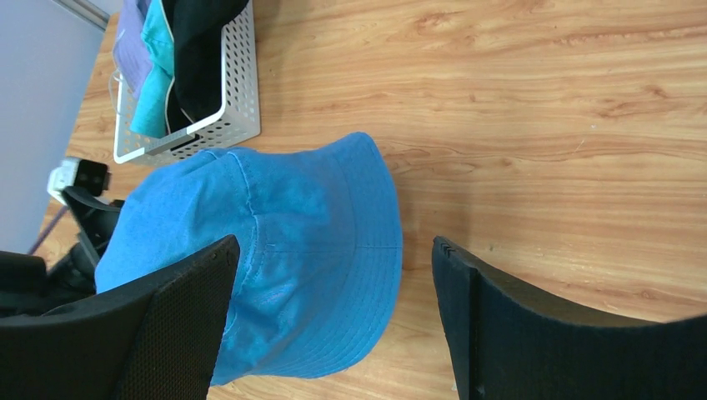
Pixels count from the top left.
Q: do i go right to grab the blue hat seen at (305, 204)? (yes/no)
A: no
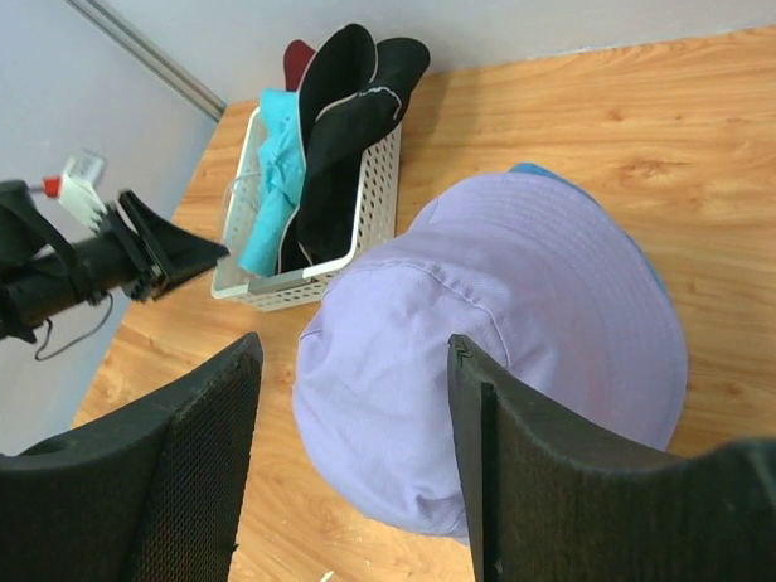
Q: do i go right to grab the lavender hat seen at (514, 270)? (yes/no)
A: yes
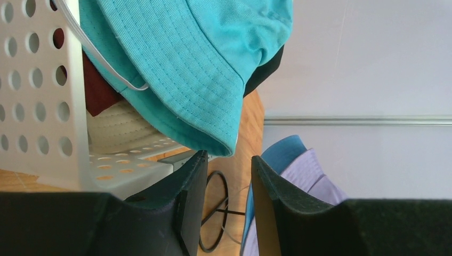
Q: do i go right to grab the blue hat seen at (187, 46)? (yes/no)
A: no
